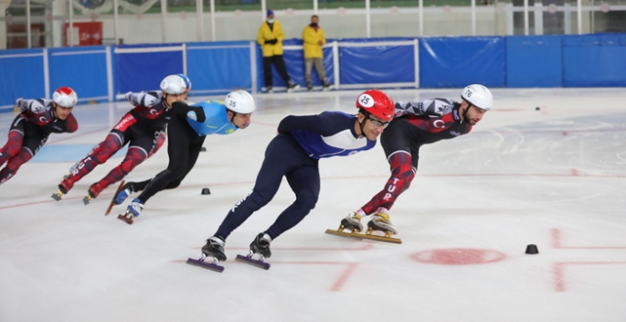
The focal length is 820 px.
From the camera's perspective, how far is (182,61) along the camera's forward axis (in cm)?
1870

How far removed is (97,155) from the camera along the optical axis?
24.4 ft

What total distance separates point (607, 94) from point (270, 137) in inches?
334

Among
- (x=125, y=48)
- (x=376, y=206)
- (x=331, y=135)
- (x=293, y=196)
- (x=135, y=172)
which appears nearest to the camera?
(x=331, y=135)

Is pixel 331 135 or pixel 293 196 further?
pixel 293 196

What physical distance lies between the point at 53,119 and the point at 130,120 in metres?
0.74

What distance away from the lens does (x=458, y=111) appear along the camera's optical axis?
19.7 feet

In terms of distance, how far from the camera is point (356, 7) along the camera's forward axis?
19.8 m

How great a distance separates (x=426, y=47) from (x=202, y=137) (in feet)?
43.9

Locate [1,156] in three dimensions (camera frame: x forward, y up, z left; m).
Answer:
(7.50, 0.04, 2.85)

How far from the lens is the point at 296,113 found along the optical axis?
1377 centimetres

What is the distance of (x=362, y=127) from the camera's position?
4.92 metres

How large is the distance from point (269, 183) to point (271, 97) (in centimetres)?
1318

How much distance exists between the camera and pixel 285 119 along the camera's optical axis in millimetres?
5121

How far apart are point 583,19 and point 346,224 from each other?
15148 millimetres

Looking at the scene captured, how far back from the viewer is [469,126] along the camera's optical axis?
20.0 ft

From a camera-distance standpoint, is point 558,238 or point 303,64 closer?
point 558,238

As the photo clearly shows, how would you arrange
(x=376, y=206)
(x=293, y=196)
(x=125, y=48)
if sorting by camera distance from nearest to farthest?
(x=376, y=206), (x=293, y=196), (x=125, y=48)

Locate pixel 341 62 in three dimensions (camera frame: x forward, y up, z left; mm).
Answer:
(19547, 2338, -674)

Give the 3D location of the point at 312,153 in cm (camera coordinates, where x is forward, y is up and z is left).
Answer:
(517, 5, 1)

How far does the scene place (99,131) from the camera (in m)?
12.4

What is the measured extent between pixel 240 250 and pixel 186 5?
48.5 ft

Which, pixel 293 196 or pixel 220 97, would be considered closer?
pixel 293 196
